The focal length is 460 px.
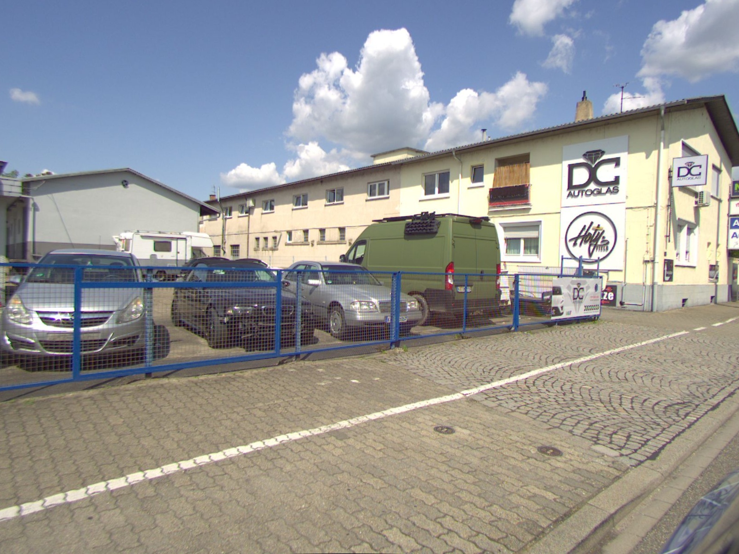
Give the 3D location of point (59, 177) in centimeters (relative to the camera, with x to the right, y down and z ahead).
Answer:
(-1957, -605, 2793)

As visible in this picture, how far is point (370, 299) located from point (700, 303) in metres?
18.6

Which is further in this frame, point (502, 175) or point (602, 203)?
point (502, 175)

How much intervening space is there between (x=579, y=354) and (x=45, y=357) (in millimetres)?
7695

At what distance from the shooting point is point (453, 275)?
10299 mm

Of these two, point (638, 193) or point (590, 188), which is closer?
point (638, 193)

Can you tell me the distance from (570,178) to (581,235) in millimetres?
2394

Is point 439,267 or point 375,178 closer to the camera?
point 439,267

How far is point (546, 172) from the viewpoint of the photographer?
20414mm

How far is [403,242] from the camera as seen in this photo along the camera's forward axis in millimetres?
11310

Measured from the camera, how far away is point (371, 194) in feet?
102

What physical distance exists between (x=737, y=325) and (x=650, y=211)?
5196 millimetres

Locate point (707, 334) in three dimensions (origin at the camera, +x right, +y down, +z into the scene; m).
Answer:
(8.01, 1.31, 11.30)

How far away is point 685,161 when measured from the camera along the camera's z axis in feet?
55.5

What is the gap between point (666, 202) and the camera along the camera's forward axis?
677 inches

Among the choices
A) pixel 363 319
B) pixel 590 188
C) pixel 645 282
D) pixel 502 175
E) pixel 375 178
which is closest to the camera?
pixel 363 319

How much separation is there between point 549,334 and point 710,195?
1422 centimetres

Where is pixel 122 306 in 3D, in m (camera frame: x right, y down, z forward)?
(-2.99, 0.34, 5.42)

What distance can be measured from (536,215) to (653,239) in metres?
4.67

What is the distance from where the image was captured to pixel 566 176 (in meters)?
19.7

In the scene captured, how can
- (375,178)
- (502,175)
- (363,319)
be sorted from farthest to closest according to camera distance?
1. (375,178)
2. (502,175)
3. (363,319)

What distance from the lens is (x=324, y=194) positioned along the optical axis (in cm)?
3208

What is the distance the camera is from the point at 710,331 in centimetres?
1199
